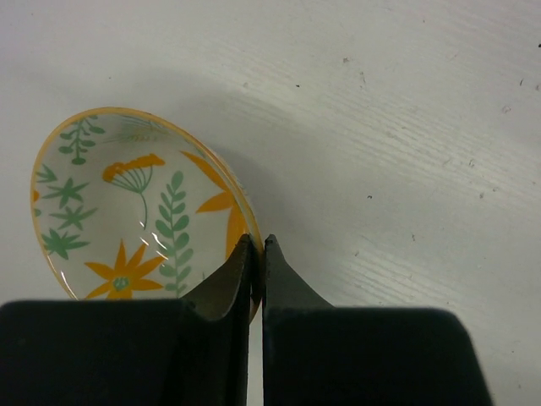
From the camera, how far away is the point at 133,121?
0.152m

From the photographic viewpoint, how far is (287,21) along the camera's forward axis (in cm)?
17.6

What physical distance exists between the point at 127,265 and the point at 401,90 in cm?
17.8

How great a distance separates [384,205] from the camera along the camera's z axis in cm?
18.2

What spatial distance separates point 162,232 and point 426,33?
17.9 cm

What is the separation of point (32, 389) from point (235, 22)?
18.9 centimetres

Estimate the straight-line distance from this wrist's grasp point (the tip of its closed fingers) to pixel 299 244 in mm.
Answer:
50

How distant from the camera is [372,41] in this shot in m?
0.171

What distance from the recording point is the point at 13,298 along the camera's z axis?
0.762 ft

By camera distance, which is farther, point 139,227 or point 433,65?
point 139,227

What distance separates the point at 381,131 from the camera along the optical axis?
0.579 ft

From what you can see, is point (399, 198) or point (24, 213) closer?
point (399, 198)

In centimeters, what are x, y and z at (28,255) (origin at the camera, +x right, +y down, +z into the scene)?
(-17.1, 3.4, 22.5)

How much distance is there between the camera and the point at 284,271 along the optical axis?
0.104m

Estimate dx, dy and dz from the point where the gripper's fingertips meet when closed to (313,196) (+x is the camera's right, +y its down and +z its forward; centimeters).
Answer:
(2.9, -3.0, 3.9)

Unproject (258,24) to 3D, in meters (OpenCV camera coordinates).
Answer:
(-0.010, -0.099, 0.179)

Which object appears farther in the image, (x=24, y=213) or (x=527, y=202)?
(x=24, y=213)

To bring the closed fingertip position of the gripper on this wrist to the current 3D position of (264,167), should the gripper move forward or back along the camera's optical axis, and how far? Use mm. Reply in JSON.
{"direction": "forward", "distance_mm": 42}

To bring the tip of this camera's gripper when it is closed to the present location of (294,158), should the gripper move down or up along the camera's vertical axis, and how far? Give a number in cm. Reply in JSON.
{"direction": "up", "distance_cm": 5.1}

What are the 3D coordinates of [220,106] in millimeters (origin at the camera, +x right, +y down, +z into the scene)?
(-32, -57, 189)

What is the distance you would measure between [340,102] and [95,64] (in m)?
0.149

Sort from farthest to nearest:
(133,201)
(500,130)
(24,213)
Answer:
(24,213)
(133,201)
(500,130)

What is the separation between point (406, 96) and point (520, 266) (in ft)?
0.360

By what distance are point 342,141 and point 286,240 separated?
6.5 cm

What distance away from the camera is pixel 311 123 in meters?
0.182

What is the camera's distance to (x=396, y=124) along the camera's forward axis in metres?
0.175

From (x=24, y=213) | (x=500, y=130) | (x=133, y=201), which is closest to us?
(x=500, y=130)
